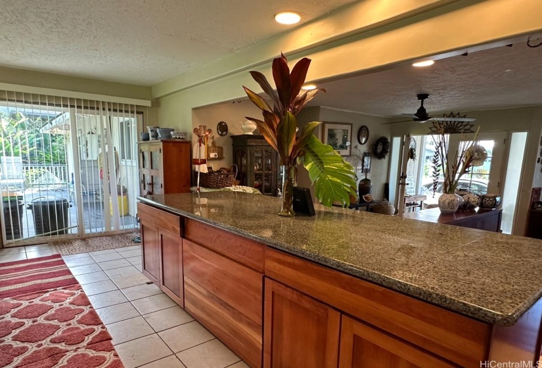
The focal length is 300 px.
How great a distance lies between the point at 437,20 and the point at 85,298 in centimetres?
338

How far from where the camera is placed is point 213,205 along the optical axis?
2.35 meters

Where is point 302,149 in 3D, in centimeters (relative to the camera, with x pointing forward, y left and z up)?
(175, -18, 20)

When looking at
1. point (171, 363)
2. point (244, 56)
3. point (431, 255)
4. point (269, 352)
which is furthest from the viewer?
point (244, 56)

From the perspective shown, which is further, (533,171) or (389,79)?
(533,171)

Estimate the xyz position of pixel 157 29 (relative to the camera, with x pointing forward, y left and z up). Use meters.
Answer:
(2.49, 0.95, 1.29)

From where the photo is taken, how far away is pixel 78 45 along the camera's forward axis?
9.52ft

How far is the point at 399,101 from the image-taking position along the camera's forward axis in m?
4.79

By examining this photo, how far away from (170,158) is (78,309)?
2057mm

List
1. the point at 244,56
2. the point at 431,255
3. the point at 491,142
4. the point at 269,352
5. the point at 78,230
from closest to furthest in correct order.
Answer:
the point at 431,255, the point at 269,352, the point at 244,56, the point at 78,230, the point at 491,142

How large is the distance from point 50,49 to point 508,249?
13.3 ft

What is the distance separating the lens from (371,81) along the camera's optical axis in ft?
11.6

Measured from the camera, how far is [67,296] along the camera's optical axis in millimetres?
2693

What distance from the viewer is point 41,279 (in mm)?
3035

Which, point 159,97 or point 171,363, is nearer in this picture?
point 171,363

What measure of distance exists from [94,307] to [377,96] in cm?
434

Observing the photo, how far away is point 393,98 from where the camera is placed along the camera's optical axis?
4.53 m

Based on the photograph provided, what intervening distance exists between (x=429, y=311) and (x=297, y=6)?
2.01 m

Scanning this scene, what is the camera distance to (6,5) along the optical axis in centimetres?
210

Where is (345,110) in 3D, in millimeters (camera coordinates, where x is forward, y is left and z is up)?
(5816, -1460, 1428)

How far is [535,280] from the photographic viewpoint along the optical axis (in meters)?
0.95

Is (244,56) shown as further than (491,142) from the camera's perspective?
No

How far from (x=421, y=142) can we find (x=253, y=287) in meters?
7.02
